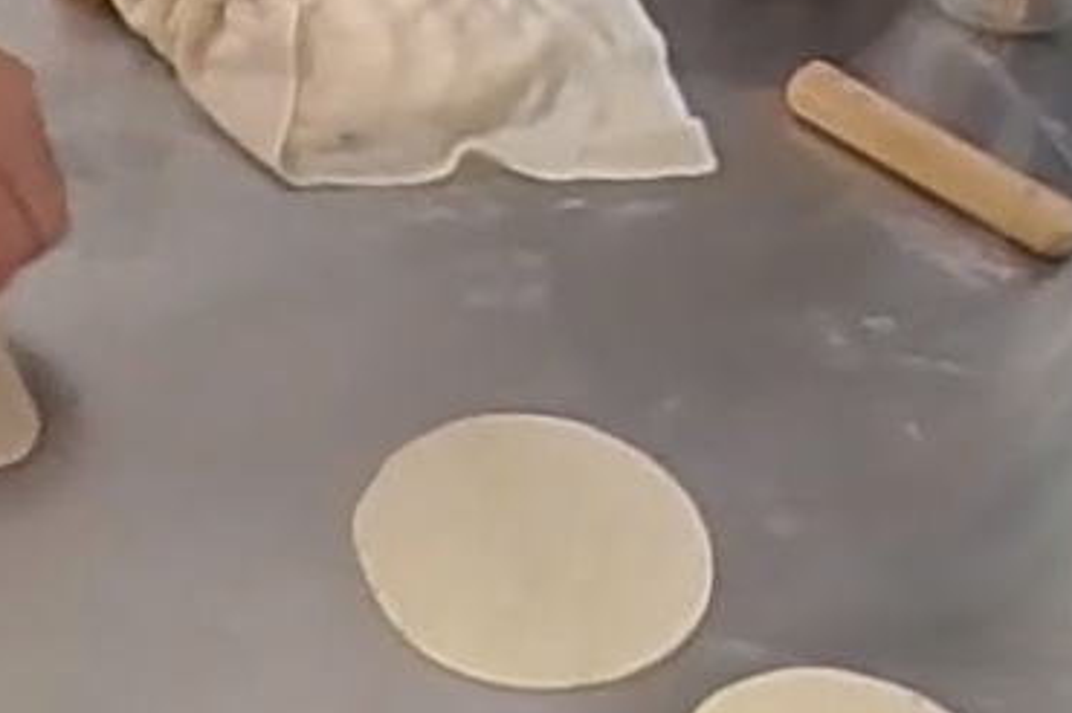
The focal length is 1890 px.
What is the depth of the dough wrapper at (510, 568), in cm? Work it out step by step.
Opposite edges: (352, 545), (711, 545)
Real size ≈ 13.5 cm
Apparent size = 711 - 352 = 359 px
Distance = focal length · real size / apparent size = 1890 · 13.5 / 359 = 71.1 cm
